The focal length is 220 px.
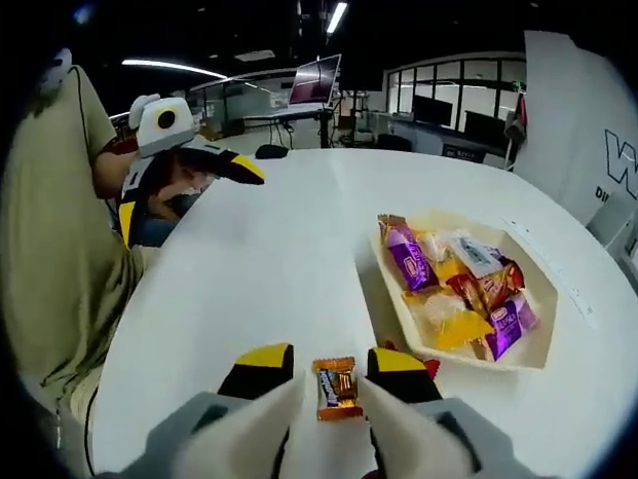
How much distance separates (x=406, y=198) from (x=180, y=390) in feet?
1.27

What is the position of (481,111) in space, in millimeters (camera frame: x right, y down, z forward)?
(2730, -2249, 2435)

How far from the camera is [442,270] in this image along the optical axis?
0.18 meters

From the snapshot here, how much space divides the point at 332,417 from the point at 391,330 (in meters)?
0.08

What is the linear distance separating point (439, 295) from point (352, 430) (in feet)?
0.39

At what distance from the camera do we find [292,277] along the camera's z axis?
20.1 cm

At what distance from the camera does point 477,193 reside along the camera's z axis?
0.39 metres

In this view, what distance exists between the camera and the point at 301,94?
832 mm

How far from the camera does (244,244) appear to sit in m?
0.25

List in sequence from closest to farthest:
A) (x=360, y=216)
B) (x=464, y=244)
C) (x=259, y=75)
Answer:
1. (x=464, y=244)
2. (x=360, y=216)
3. (x=259, y=75)

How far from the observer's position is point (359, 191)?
36.2cm

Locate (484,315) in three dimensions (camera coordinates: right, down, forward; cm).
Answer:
(12.9, 5.8, 12.6)

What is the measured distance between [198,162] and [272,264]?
0.560 feet

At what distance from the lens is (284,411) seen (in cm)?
6.2

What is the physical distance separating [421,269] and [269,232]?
0.18 metres

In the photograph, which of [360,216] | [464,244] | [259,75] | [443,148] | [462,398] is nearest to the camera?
[462,398]

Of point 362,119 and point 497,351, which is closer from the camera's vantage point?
point 497,351

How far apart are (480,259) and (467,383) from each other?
0.424ft

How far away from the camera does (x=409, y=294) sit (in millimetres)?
163

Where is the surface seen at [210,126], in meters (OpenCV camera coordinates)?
(-2.924, -3.039, 4.716)

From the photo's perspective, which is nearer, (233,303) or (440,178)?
(233,303)

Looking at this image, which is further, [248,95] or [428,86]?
[248,95]

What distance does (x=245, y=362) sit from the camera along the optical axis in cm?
7.8
